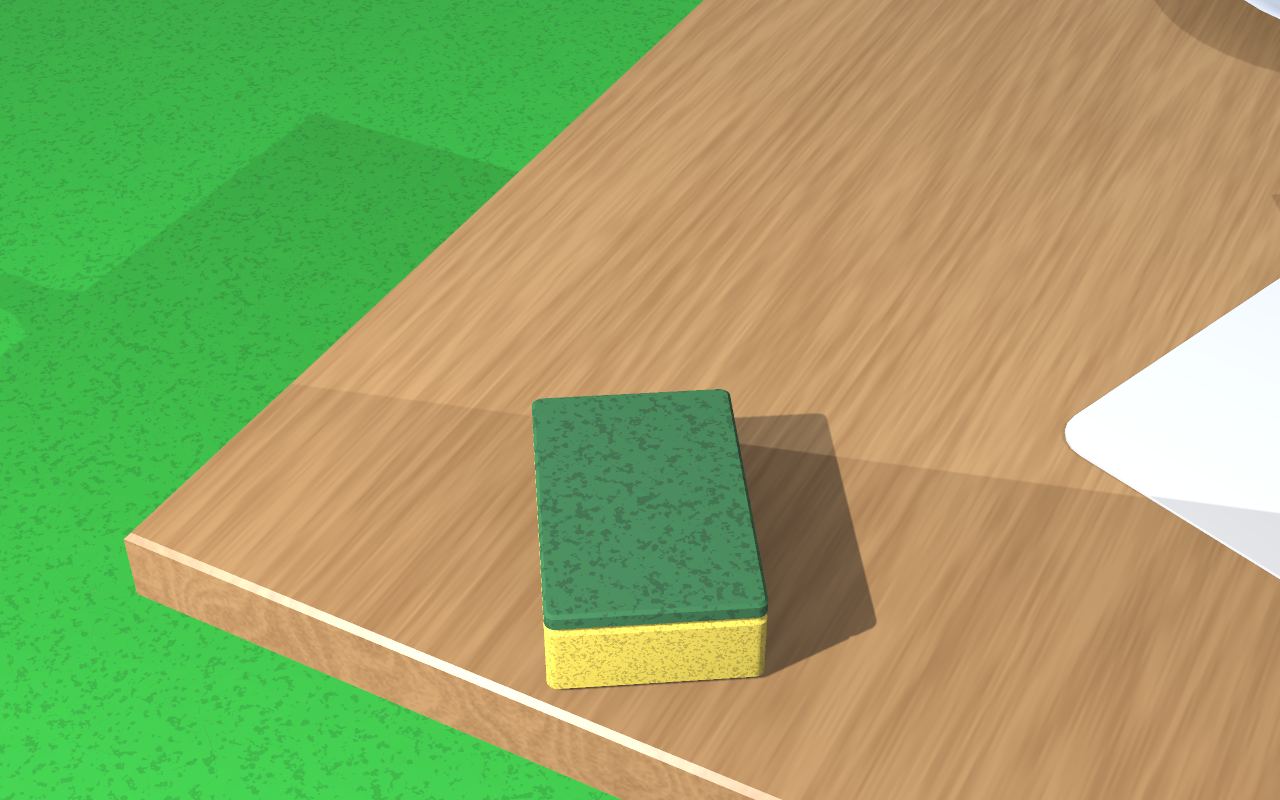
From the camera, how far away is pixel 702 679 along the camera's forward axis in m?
0.546

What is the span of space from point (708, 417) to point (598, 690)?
9.9cm

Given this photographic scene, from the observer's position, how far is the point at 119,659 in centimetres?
167.7

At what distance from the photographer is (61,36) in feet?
8.477

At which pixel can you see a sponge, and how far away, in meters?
[646,541], 0.548 meters

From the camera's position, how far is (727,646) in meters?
0.538

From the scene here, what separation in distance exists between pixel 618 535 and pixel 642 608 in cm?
3.1

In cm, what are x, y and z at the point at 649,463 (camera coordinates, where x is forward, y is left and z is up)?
(57.5, -0.3, -2.0)

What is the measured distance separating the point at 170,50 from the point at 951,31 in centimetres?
189.6

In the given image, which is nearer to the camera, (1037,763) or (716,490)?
(1037,763)

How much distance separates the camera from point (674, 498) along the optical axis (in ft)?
1.847

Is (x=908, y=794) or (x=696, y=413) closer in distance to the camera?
(x=908, y=794)

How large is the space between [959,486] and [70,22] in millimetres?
2269

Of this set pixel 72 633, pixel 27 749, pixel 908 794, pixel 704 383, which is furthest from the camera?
pixel 72 633

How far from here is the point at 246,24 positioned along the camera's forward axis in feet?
8.562

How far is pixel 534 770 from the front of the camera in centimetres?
157.7

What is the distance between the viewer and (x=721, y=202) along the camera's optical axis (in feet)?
2.451

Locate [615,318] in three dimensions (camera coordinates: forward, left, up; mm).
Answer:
(687, 9, 30)
